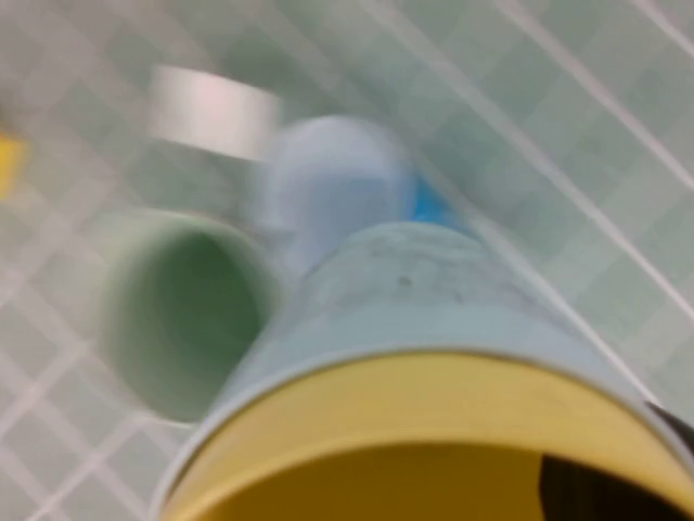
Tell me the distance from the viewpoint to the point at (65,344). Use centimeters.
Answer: 36.5cm
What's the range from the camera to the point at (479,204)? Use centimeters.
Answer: 32.8cm
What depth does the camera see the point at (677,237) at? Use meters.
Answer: 0.318m
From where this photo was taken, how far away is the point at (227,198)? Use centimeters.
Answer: 34.2cm
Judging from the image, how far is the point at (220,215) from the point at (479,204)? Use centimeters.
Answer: 13.3cm
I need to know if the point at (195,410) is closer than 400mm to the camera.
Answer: yes
